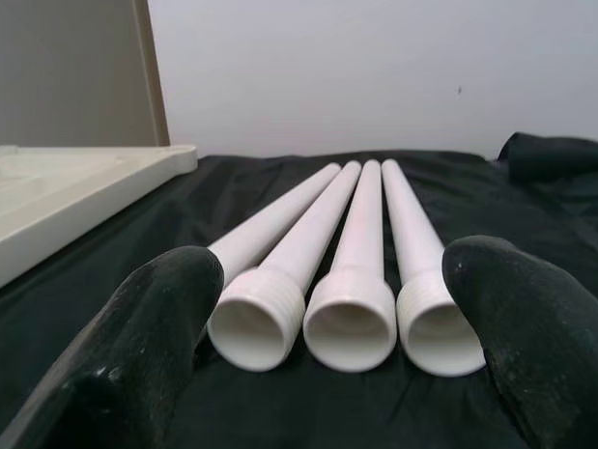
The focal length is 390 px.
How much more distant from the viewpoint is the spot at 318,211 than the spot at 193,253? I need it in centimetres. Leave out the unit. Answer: 26.3
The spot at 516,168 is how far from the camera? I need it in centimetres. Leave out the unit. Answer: 49.7
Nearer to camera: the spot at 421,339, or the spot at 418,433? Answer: spot at 418,433
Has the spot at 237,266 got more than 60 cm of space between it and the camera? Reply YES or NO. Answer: NO
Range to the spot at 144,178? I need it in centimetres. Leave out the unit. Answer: 50.9
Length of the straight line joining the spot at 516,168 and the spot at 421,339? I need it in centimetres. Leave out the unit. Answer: 39.4
